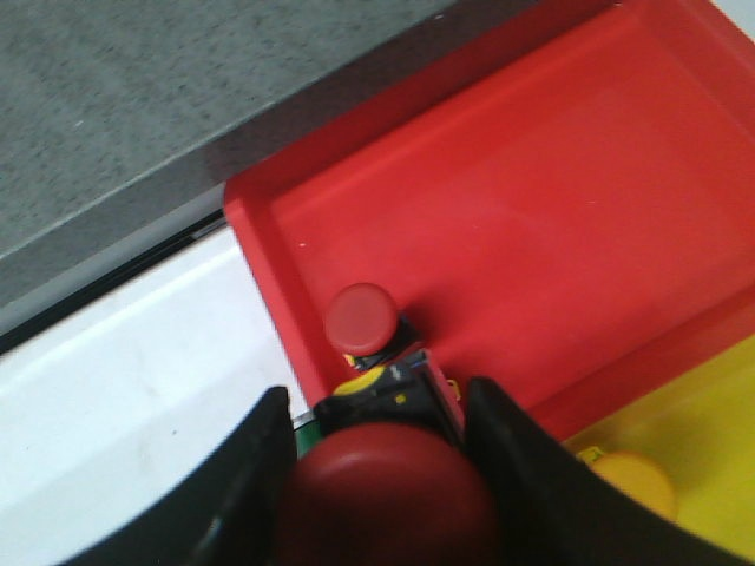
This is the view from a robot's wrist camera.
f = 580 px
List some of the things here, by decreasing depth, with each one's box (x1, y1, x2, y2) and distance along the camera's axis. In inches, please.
- red tray: [226, 0, 755, 437]; 14.1 in
- yellow tray: [565, 336, 755, 560]; 12.1 in
- yellow push button: [590, 450, 677, 521]; 9.6 in

